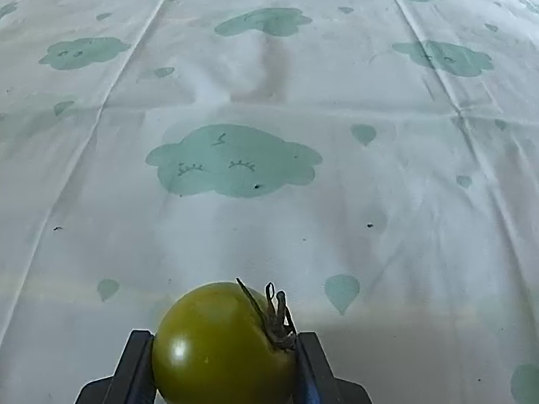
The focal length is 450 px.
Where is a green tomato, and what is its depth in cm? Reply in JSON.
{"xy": [223, 354], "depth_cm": 9.8}
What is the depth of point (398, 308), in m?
0.135
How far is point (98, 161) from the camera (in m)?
0.193
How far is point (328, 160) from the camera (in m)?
0.182
